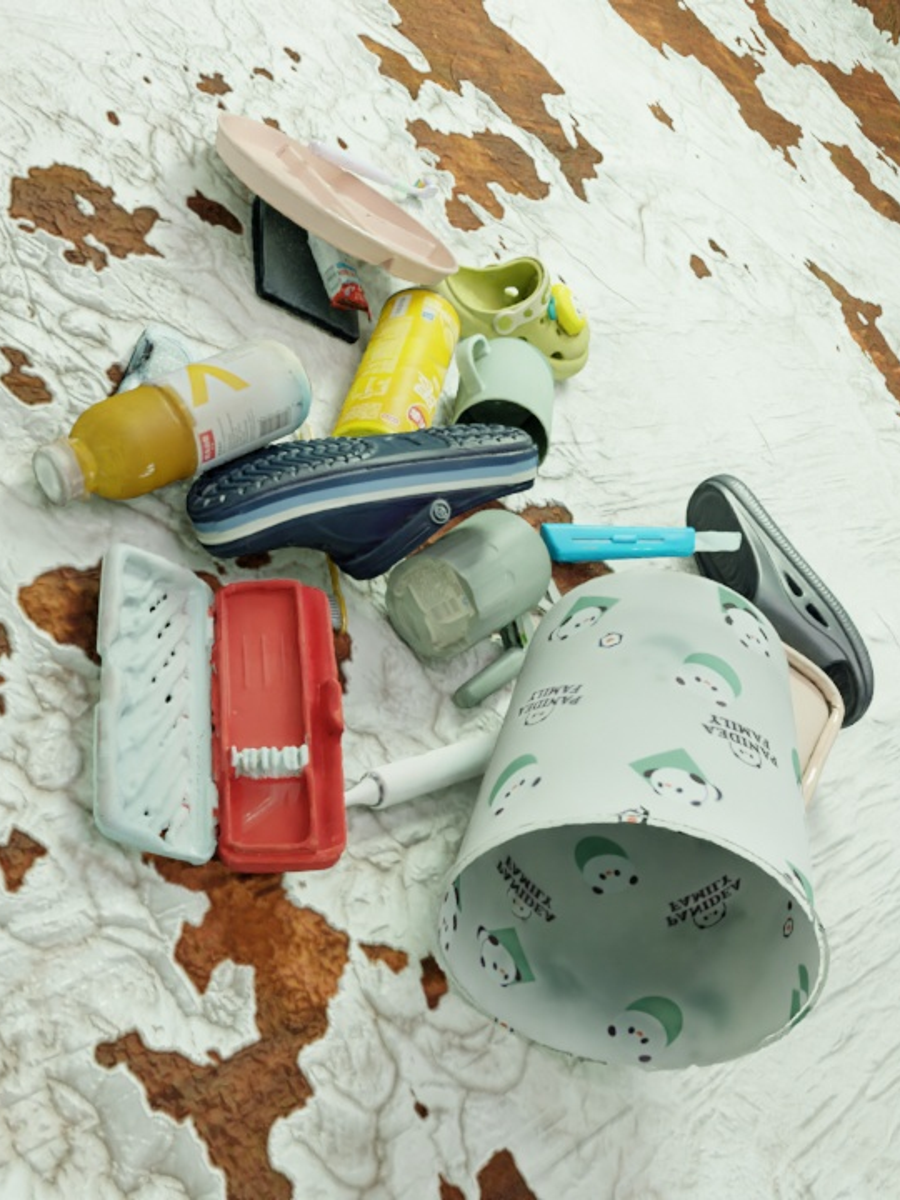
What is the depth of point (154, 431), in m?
0.950
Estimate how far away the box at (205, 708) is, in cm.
91.0
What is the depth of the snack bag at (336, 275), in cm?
124.5
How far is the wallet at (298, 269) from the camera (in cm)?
125.5
